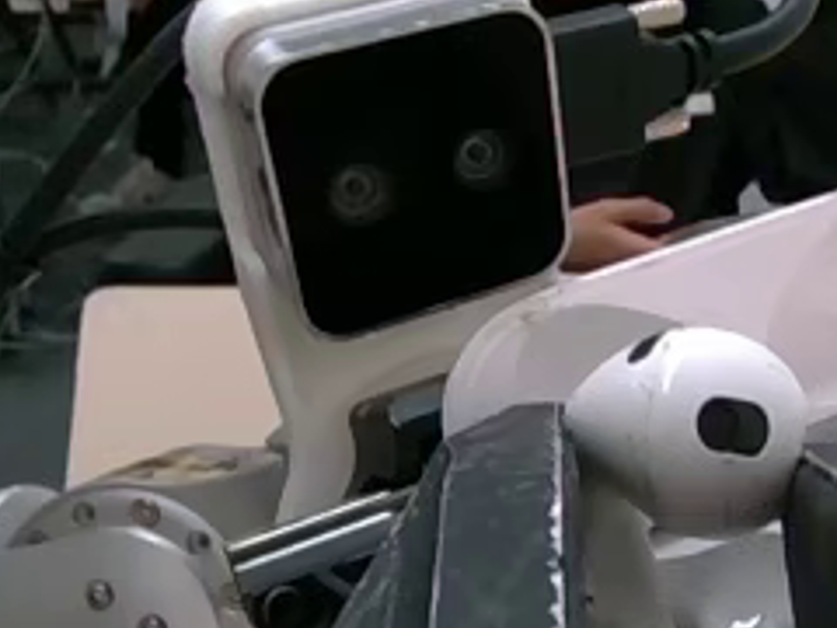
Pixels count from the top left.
Relative to the camera, the earbud sits at a depth of 0.095 metres.
Side to side, the width of the earbud is about 0.016 metres.
